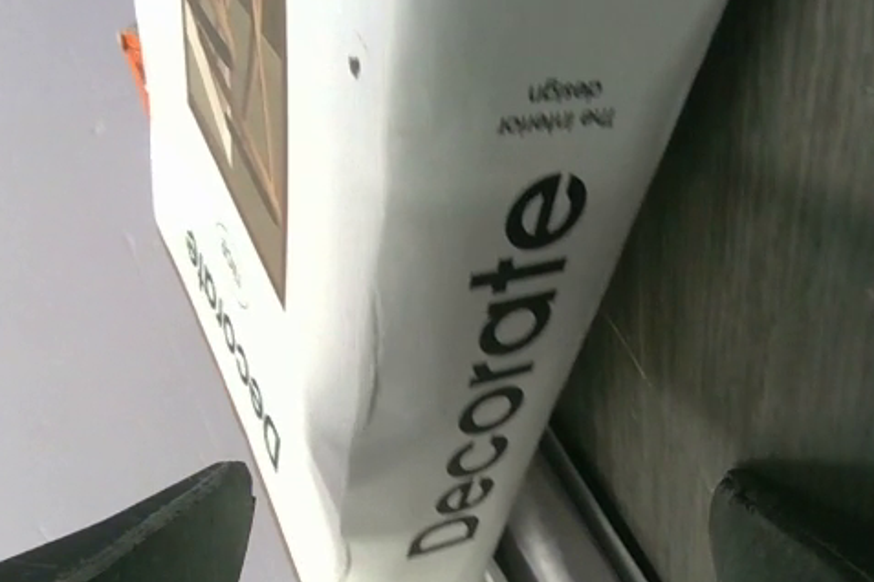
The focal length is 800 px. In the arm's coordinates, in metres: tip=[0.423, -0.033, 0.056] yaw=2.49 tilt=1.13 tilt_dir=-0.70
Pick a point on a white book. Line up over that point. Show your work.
White book: pixel (418, 90)
Where the gripper would land: (476, 484)
Gap right in the image ≈ 0.006 m, after correcting for the viewing angle (in raw pixels, the point is left of the landing spot)
Gap up in the image ≈ 0.083 m
Image right, in the arm's axes = (cos(yaw), sin(yaw)) = (cos(2.49), sin(2.49)) = (-0.795, 0.606)
Image up, in the arm's axes = (-sin(yaw), cos(yaw)) = (-0.606, -0.795)
Move = gap right · image right + gap up · image up = 0.006 · (-0.795, 0.606) + 0.083 · (-0.606, -0.795) = (-0.055, -0.062) m
New position = tip + move = (0.423, -0.033) + (-0.055, -0.062) = (0.368, -0.095) m
Length of the move = √((-0.055)² + (-0.062)²) = 0.083 m
Already lined up (within 0.02 m)? 0.083 ≥ 0.02, so no
